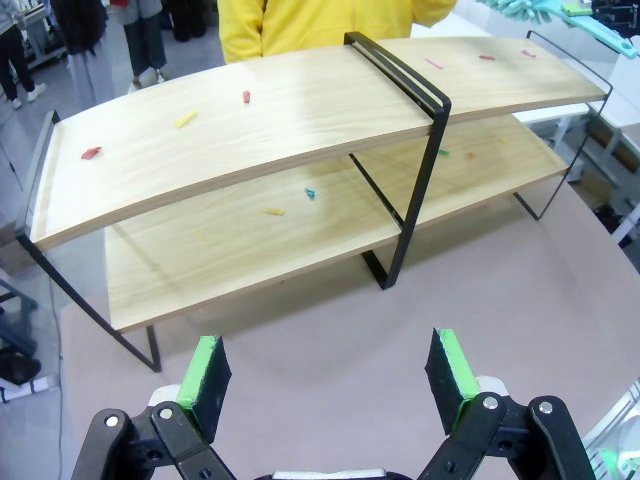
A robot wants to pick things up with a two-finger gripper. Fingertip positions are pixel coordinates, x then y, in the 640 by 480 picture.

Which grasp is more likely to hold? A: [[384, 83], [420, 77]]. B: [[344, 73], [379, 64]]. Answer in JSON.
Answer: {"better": "A", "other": "finger_hits_object"}

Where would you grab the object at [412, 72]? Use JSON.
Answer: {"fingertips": [[372, 79], [419, 71]]}

